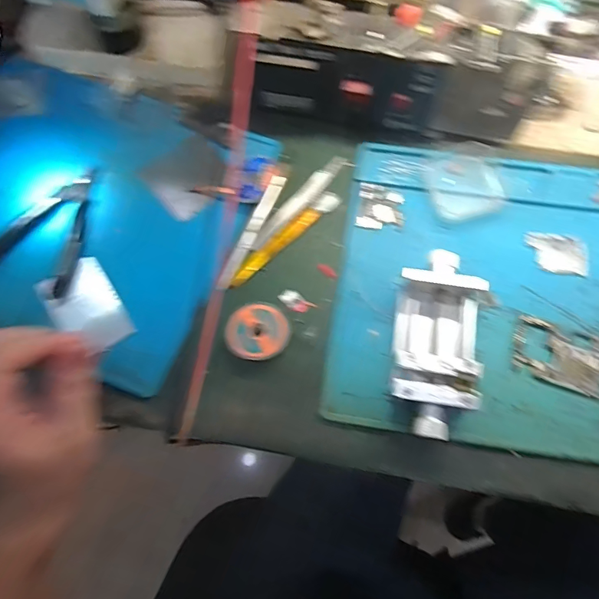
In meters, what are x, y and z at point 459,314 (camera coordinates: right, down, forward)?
(0.123, 0.012, 0.321)

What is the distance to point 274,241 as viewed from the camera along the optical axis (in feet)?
1.211

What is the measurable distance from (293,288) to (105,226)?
0.169 metres

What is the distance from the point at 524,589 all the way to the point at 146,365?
2.294 feet

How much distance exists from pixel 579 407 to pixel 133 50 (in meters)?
0.495

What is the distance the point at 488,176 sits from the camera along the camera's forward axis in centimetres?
36.5

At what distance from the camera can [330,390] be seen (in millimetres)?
321

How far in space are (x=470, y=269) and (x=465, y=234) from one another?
31 millimetres

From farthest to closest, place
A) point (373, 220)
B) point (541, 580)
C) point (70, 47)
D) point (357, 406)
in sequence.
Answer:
point (541, 580) > point (70, 47) > point (373, 220) > point (357, 406)

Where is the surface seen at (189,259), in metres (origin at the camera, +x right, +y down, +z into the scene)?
(-0.090, -0.033, 0.369)

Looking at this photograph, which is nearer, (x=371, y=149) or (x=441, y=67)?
(x=441, y=67)

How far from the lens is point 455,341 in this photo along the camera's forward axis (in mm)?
318

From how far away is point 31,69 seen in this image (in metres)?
0.439

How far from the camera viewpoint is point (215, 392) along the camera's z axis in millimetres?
324

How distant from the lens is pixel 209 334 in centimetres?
33.3

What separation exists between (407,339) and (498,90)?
225mm

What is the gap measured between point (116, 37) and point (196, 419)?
1.151 ft

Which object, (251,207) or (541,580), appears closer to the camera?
(251,207)

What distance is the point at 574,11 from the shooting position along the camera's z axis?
42.7cm

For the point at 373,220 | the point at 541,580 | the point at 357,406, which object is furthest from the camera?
the point at 541,580

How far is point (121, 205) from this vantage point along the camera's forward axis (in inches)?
15.18

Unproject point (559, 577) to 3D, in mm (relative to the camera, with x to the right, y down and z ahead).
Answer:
(398, 425, 611)
